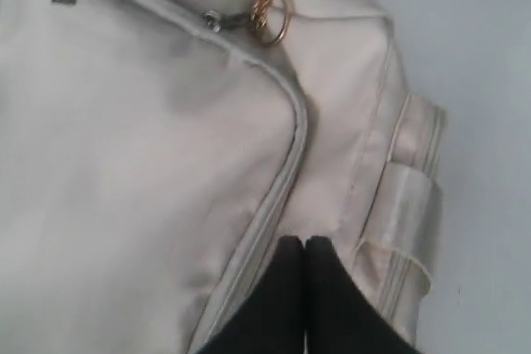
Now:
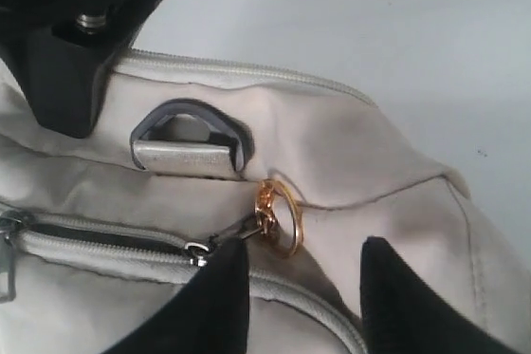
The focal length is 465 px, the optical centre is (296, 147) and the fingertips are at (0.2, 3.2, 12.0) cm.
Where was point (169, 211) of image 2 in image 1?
out of view
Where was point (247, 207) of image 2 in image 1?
[245, 7]
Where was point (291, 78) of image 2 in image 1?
out of view
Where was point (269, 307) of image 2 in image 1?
[252, 69]
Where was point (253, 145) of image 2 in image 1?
out of view
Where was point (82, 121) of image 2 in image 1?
out of view
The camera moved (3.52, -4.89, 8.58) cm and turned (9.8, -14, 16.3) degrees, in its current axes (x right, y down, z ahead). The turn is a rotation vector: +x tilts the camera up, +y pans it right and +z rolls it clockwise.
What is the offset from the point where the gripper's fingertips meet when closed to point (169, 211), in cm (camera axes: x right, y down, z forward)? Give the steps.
Same point in image 1: out of view, so can't triangulate
Estimated depth ≈ 17.7 cm
Right of the camera = (x − centre x) × depth / focal length = (169 − 296) × 17.7 / 465 = -4.8 cm
Down from the camera = (y − centre y) × depth / focal length = (211 − 147) × 17.7 / 465 = 2.4 cm
Offset = (right, down, depth) − fingertips = (-4.8, 2.4, 17.7) − (0.2, 3.2, 12.0) = (-5.0, -0.8, 5.7) cm
If I closed now, would that point be between the fingertips? no
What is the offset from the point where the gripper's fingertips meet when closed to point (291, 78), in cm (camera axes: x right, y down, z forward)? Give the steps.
Same point in image 1: out of view, so can't triangulate
Estimated depth ≈ 16.8 cm
Right of the camera = (x − centre x) × depth / focal length = (291 − 296) × 16.8 / 465 = -0.2 cm
Down from the camera = (y − centre y) × depth / focal length = (78 − 147) × 16.8 / 465 = -2.5 cm
Offset = (right, down, depth) − fingertips = (-0.2, -2.5, 16.8) − (0.2, 3.2, 12.0) = (-0.4, -5.7, 4.8) cm
If I closed now, would that point be between the fingertips? no
